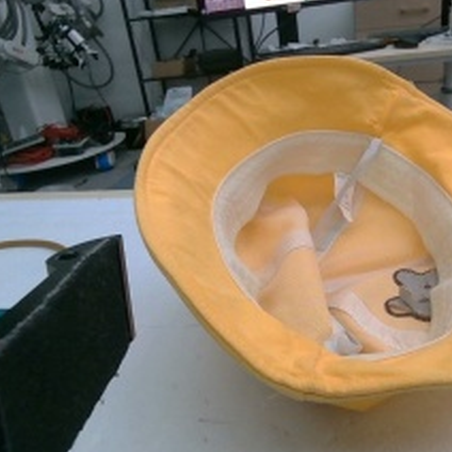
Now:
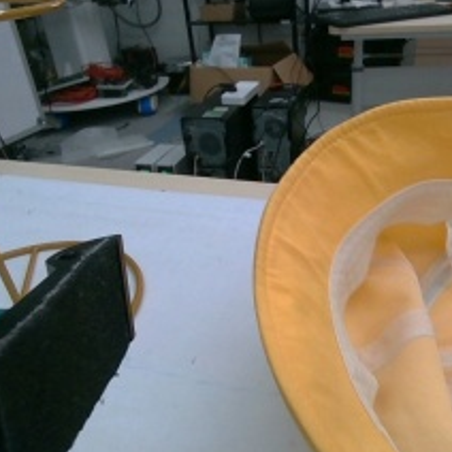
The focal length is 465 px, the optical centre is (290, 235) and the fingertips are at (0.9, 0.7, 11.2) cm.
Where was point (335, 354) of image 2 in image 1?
[212, 248]
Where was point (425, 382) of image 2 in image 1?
[302, 279]
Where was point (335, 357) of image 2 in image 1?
[212, 250]
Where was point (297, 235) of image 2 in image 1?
[179, 162]
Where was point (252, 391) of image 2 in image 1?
[169, 327]
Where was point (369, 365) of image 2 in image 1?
[261, 278]
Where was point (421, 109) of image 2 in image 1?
[284, 67]
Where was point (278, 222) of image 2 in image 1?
[160, 150]
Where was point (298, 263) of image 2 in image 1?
[179, 180]
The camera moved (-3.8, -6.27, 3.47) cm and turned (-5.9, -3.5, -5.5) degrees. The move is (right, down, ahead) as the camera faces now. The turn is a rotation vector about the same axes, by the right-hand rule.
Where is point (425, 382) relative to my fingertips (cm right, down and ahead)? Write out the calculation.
Match in image 1: (302, 279)
Lens distortion: small
Corrected for the turn = (302, 279) rotated by (5.9, 3.5, 5.5) degrees = (328, 233)
Parallax in y = 233 - 382 = -149 px
Pixels from centre = 233 - 235 = -2 px
Depth = (focal length * move down - pixels from centre * move ahead) / parallax = (465 * (-6.27) - (-2) * 3.47) / (-149) = (-2915.55 - (-6.94)) / (-149) = -2908.61 / (-149) = 19.5 cm
Right of the camera = (x - centre x) * depth / focal length = (425 - 290) * 19.5 / 465 = 5.7 cm
Down from the camera = (y - centre y) * depth / focal length = (382 - 235) * 19.5 / 465 = 6.2 cm
Offset = (right, down, depth) - fingertips = (5.7, 6.2, 19.5) - (0.9, 0.7, 11.2) = (4.8, 5.5, 8.3) cm
Would the fingertips close on that exact spot? no
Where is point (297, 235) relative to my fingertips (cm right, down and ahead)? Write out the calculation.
Match in image 1: (179, 162)
Lens distortion: small
Corrected for the turn = (179, 162) rotated by (5.9, 3.5, 5.5) degrees = (216, 104)
Parallax in y = 104 - 235 = -131 px
Pixels from centre = 104 - 235 = -131 px
Depth = (focal length * move down - pixels from centre * move ahead) / parallax = (465 * (-6.27) - (-131) * 3.47) / (-131) = (-2915.55 - (-454.57)) / (-131) = -2460.98 / (-131) = 18.8 cm
Right of the camera = (x - centre x) * depth / focal length = (297 - 290) * 18.8 / 465 = 0.3 cm
Down from the camera = (y - centre y) * depth / focal length = (235 - 235) * 18.8 / 465 = 0.0 cm
Offset = (right, down, depth) - fingertips = (0.3, 0.0, 18.8) - (0.9, 0.7, 11.2) = (-0.6, -0.7, 7.6) cm
Would the fingertips close on that exact spot? no
